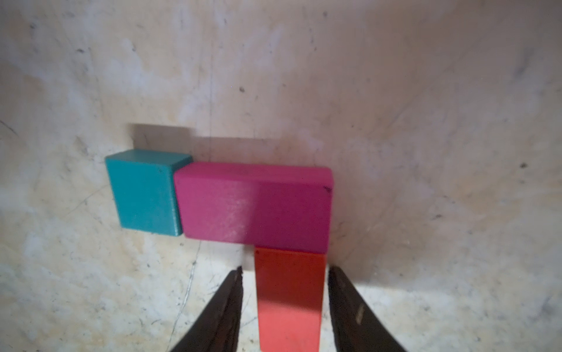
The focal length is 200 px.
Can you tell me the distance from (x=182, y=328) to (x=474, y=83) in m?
0.187

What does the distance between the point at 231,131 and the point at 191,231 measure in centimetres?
4.3

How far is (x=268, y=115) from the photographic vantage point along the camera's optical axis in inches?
3.11

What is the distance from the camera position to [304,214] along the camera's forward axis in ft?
0.242

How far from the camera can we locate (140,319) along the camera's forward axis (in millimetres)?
131

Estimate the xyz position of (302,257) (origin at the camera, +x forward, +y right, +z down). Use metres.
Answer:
(0.079, 0.009, 0.031)

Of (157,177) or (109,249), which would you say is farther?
(109,249)

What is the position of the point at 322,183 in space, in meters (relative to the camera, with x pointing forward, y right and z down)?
(0.069, 0.014, 0.003)

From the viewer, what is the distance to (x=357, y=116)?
0.244 feet

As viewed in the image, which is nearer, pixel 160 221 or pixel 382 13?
pixel 382 13

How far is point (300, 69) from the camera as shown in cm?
7.2

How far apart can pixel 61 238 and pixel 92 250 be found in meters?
0.020

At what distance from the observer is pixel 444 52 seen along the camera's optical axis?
0.065 metres

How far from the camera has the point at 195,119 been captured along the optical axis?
0.275 ft

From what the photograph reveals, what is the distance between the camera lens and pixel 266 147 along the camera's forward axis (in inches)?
3.28

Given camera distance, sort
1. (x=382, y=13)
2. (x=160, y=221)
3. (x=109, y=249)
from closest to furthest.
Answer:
(x=382, y=13), (x=160, y=221), (x=109, y=249)

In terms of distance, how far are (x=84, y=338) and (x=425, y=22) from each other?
0.266 meters

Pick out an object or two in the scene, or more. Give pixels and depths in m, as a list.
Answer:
- teal square (146, 193): 0.081 m
- magenta rectangle (255, 207): 0.076 m
- red rectangle (288, 299): 0.087 m
